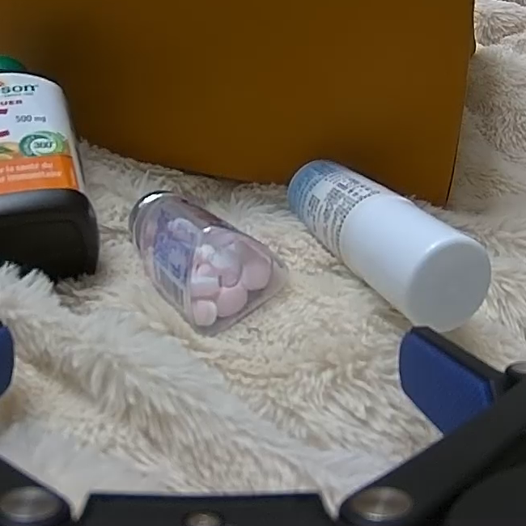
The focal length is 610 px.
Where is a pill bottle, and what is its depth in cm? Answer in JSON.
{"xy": [205, 261], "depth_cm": 23.0}
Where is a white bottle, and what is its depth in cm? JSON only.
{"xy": [392, 245], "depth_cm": 20.2}
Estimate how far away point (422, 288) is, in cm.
18.9
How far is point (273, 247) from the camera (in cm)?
26.2
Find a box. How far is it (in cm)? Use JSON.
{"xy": [218, 63], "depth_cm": 29.0}
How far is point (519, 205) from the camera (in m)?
0.294
